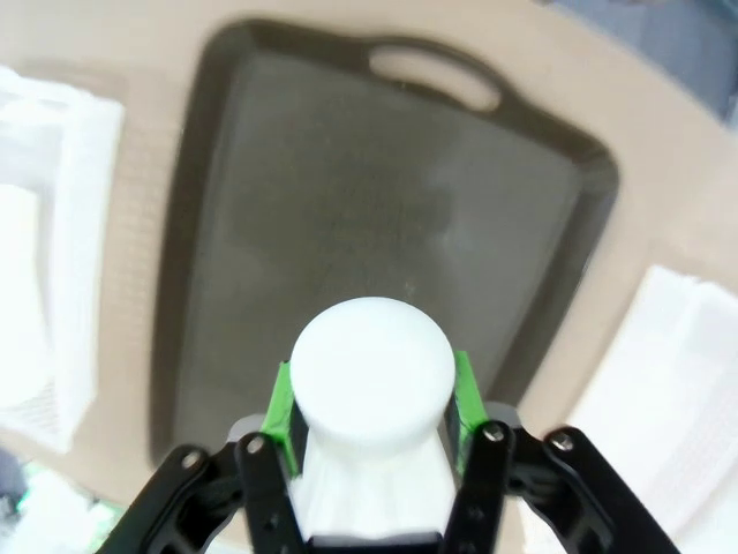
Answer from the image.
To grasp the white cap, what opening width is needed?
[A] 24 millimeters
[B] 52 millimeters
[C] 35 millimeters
B
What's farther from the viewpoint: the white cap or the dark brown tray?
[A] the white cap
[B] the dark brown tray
B
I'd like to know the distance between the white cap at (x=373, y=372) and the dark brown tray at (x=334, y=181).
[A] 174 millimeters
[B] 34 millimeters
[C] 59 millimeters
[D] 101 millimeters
A
